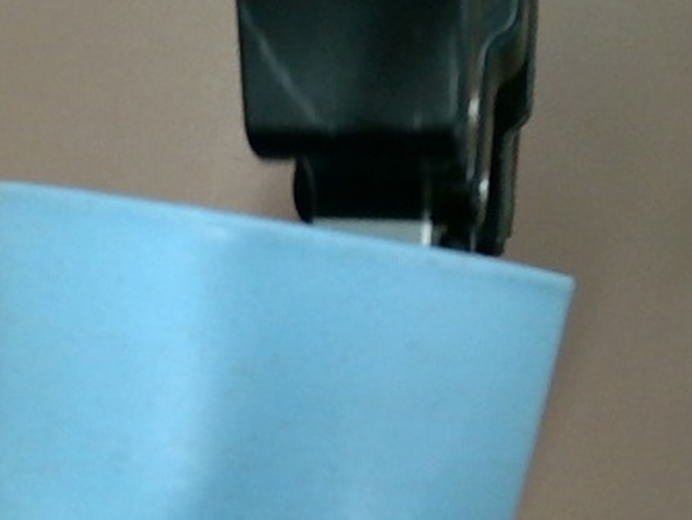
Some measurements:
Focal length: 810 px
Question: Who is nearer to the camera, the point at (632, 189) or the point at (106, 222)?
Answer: the point at (106, 222)

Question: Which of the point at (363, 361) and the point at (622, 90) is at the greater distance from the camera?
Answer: the point at (622, 90)

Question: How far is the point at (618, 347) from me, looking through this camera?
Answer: roughly 506 millimetres

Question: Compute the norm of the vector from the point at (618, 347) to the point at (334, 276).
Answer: roughly 466 millimetres

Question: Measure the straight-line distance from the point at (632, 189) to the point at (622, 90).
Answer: roughly 66 millimetres

